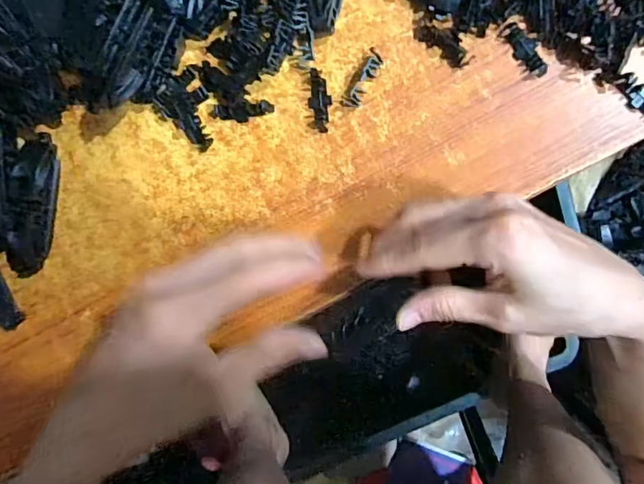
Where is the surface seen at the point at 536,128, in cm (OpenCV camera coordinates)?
(12.8, -6.8, 27.6)

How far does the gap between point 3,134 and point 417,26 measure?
0.25 m

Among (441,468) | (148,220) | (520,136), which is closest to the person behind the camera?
(520,136)

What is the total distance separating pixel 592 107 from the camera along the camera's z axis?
0.27 meters

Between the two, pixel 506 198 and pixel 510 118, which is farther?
pixel 510 118

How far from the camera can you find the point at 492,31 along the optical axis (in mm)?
275

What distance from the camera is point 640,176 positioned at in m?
0.75

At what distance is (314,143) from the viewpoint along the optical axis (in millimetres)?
294

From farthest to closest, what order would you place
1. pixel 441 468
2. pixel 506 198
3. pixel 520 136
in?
1. pixel 441 468
2. pixel 520 136
3. pixel 506 198

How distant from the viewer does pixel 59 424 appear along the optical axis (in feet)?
0.74

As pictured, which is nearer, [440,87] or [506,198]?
[506,198]

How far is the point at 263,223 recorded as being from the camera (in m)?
0.30

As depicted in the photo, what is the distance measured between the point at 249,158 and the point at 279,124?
27mm

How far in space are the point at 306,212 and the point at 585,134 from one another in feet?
0.57

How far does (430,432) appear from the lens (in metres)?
0.92

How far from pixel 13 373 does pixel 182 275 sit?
7.55 inches

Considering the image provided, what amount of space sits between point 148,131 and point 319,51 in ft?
0.38

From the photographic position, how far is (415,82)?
0.929 feet

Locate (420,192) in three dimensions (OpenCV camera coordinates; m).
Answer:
(0.060, -0.030, 0.287)

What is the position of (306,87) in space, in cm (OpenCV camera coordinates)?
(-0.9, -9.3, 29.2)

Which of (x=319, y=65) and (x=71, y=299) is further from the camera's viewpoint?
(x=71, y=299)

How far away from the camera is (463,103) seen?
0.28m

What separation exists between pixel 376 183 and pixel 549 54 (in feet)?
0.42
